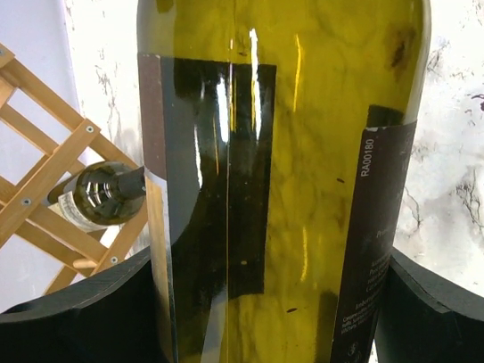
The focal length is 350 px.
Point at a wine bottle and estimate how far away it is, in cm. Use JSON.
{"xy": [280, 86], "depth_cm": 6.6}
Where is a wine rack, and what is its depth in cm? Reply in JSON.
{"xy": [24, 218], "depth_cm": 33.6}
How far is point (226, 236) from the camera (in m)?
0.08
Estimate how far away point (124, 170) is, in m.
0.37
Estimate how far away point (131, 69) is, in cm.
48.5
